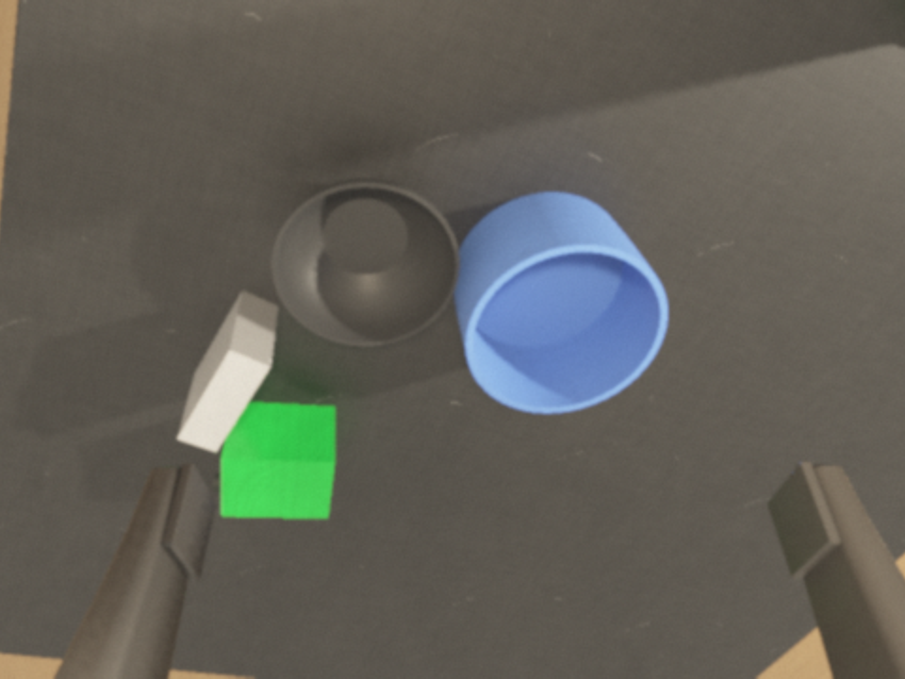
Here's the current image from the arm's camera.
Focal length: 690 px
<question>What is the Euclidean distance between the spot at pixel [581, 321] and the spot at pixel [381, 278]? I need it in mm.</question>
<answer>158</answer>
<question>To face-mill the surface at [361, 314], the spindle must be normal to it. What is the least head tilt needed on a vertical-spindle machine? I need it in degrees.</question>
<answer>57</answer>
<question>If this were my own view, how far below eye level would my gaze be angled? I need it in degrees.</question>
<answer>53</answer>
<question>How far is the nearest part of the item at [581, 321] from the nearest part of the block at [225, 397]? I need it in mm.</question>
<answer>125</answer>
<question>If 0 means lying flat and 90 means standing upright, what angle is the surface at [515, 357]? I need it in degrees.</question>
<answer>88</answer>
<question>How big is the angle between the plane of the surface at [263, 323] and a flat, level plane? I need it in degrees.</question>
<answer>90</answer>
